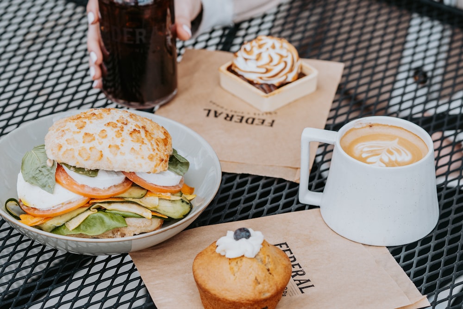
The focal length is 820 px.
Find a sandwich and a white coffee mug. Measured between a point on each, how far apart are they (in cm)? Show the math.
Sandwich: pixel (102, 178), depth ≈ 64.1 cm
White coffee mug: pixel (373, 190), depth ≈ 64.2 cm
Difference across the image ≈ 21.2 cm
Depth difference = 64.2 - 64.1 = 0.1 cm
Total distance = √(difference across the image² + depth difference²) = √(21.2² + 0.1²) = 21.2 cm
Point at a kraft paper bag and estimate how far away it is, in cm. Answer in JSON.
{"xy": [244, 120], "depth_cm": 82.3}
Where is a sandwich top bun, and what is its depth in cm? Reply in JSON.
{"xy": [109, 141], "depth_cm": 64.0}
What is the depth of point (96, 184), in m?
0.640
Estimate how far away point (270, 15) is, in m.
0.994
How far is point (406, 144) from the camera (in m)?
0.673
